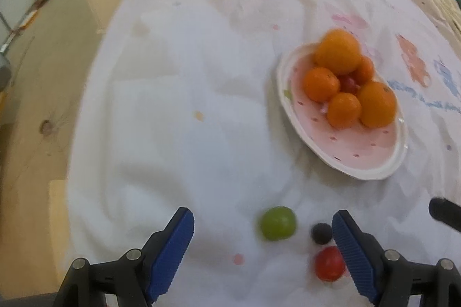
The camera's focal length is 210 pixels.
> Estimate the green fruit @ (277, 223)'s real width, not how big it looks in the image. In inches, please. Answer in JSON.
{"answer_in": 1.2}
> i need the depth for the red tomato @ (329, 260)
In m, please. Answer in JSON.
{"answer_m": 0.173}
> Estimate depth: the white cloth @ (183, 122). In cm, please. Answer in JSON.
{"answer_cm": 17.2}
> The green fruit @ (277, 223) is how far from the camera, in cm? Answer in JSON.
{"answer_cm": 17.1}
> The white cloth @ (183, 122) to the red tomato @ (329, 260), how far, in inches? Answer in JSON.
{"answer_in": 7.1}
